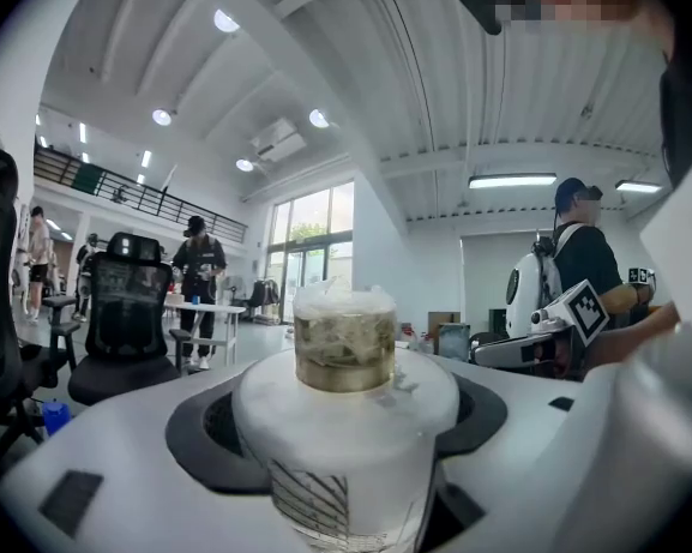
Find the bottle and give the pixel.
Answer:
[346, 439]

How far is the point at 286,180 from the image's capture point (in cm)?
523.0

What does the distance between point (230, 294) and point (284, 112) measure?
5526mm

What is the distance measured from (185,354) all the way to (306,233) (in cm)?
446.2

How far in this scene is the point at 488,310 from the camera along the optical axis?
2.860 metres

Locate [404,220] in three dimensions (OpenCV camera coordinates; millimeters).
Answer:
(1168, -1113, 3396)

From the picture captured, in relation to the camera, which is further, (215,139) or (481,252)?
(215,139)

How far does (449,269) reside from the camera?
328.7cm

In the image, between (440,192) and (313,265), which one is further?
(313,265)

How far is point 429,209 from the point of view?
3.126 meters

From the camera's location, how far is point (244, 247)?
6.184 meters

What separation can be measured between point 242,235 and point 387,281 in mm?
5734

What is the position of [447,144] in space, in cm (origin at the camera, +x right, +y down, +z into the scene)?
(117.0, -149.0, 161.2)

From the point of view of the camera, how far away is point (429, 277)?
3426mm

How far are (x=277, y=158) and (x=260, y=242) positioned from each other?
2855mm

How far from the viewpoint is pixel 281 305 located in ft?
17.425

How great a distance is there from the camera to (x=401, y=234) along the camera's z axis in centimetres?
375.7

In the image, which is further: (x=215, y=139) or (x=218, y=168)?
(x=218, y=168)
